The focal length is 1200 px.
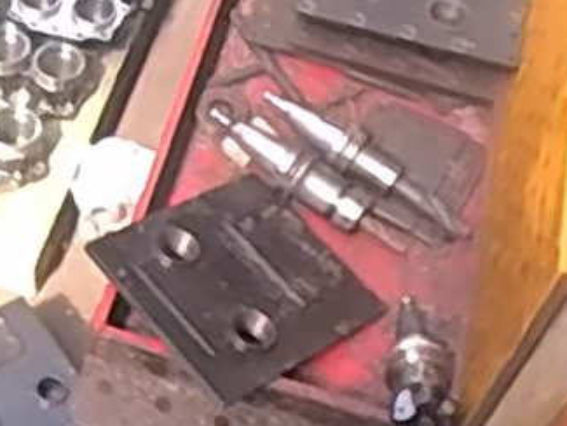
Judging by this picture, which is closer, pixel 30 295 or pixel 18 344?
pixel 18 344

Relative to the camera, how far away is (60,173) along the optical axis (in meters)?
2.02

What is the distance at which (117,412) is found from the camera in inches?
46.43

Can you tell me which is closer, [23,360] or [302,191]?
[302,191]

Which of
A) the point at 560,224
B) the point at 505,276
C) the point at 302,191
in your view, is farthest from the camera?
the point at 302,191

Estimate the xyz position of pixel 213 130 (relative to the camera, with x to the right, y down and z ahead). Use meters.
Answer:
(-0.079, -0.094, 1.363)

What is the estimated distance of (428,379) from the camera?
113.5cm

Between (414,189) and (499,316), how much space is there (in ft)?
0.87

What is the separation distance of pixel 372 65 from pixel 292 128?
0.417ft

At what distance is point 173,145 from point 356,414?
365mm

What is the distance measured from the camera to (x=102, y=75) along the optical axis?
2103 mm

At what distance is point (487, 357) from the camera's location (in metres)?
1.10

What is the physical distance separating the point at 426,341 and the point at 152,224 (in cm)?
29.2

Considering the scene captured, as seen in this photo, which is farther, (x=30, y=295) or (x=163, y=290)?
(x=30, y=295)

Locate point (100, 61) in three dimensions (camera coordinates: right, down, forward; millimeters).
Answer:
(-323, -268, 2105)

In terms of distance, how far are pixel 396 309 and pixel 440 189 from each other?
0.556 feet

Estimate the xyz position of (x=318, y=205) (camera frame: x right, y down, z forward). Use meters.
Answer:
(0.036, -0.009, 1.302)

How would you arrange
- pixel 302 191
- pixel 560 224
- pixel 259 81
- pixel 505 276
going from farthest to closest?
pixel 259 81 > pixel 302 191 > pixel 505 276 > pixel 560 224

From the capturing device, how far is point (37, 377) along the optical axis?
174.6 cm

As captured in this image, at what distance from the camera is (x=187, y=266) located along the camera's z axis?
1.21 metres

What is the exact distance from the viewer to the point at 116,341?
117.7 cm

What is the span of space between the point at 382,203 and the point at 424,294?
10.6cm

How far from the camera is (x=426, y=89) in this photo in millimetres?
1449
